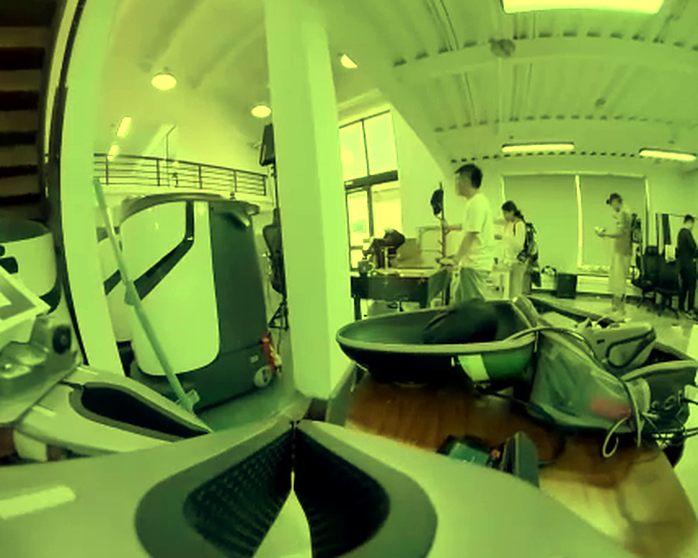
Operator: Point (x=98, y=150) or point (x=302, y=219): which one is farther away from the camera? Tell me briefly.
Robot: Point (x=98, y=150) is the more distant one.
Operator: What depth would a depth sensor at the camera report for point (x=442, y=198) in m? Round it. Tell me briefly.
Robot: Looks like 2.7 m.
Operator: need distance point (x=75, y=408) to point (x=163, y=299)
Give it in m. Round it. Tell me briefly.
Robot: I get 1.0 m.
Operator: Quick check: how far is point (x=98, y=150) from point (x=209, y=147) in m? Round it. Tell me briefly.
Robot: Around 2.7 m.
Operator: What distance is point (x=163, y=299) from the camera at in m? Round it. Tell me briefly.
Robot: About 0.8 m from the camera.
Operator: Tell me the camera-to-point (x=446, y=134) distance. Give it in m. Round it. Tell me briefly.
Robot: Point (x=446, y=134) sits about 3.9 m away.
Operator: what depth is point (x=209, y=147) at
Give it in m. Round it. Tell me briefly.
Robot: Maybe 5.2 m.
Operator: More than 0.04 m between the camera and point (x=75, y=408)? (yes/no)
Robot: Yes.
